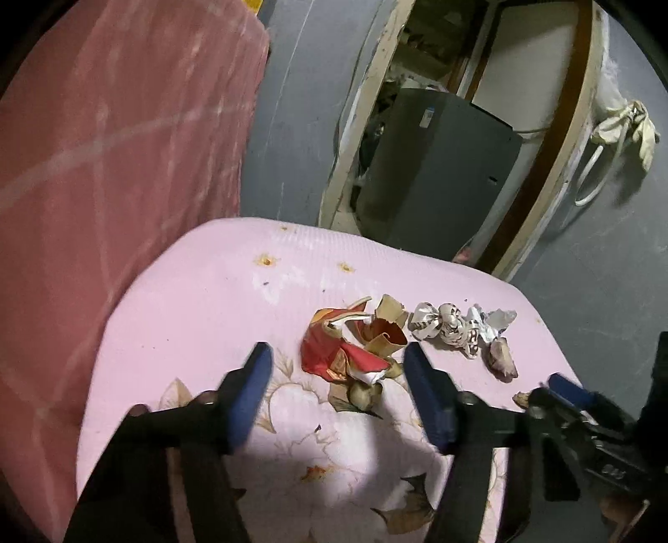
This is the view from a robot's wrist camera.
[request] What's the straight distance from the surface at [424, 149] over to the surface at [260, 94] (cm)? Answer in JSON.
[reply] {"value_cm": 70.4}
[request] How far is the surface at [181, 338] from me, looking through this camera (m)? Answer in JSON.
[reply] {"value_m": 0.121}
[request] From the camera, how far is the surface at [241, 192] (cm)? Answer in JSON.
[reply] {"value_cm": 55.5}
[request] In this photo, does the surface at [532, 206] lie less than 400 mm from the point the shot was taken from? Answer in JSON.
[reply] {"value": false}
